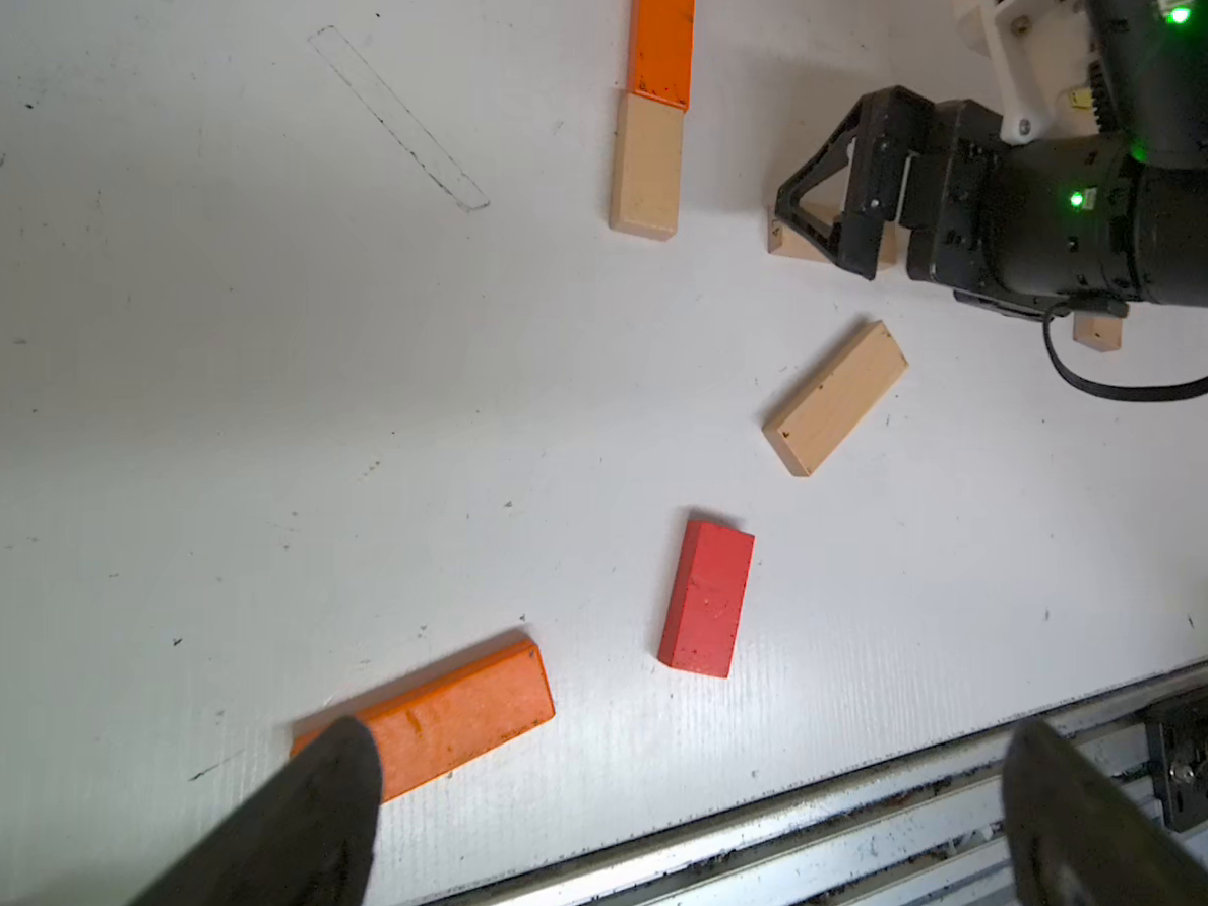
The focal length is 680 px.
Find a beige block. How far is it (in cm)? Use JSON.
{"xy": [834, 400], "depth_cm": 34.0}
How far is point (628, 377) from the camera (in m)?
0.311
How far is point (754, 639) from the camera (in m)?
0.322
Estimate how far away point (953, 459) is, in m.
0.387
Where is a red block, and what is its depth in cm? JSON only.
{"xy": [712, 569], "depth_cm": 30.3}
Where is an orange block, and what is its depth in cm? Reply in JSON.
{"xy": [489, 700], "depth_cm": 25.8}
